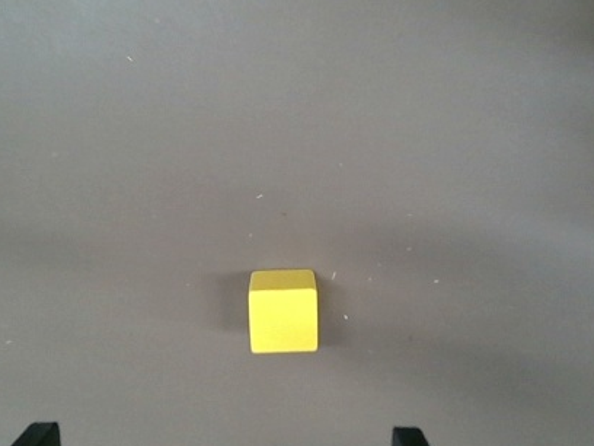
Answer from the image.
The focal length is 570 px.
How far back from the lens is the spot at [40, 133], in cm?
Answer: Approx. 43.0 cm
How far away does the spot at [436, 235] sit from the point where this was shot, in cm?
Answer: Approx. 44.5 cm
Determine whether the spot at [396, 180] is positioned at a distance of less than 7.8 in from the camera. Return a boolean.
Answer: False
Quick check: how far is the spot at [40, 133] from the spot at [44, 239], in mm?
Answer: Approx. 86 mm
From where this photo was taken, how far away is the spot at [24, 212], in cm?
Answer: Approx. 44.4 cm
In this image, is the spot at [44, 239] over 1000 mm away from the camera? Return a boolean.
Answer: False
